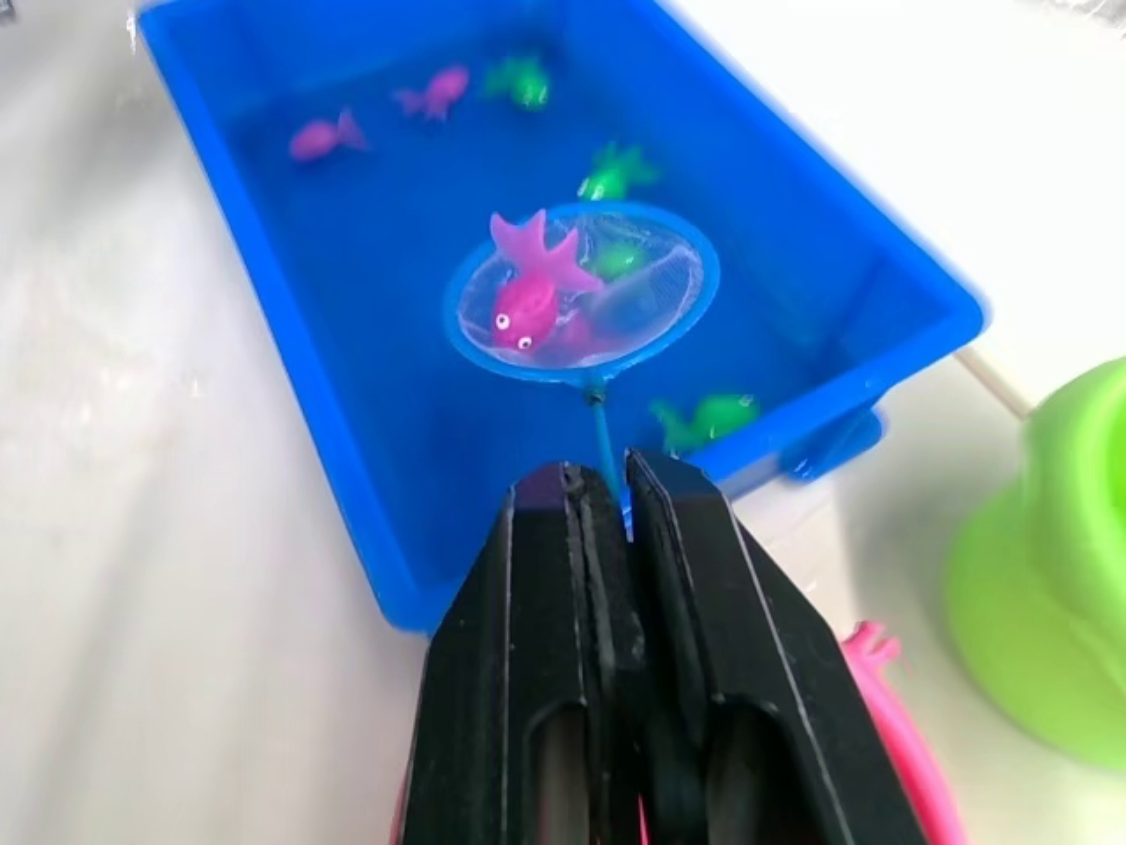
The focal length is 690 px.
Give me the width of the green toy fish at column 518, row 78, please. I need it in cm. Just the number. 3.3
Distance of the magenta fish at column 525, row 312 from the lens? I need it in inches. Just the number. 7.8
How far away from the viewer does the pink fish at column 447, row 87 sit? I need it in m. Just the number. 0.344
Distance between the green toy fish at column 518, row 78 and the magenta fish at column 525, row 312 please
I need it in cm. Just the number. 20.5
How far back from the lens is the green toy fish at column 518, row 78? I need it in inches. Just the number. 13.7
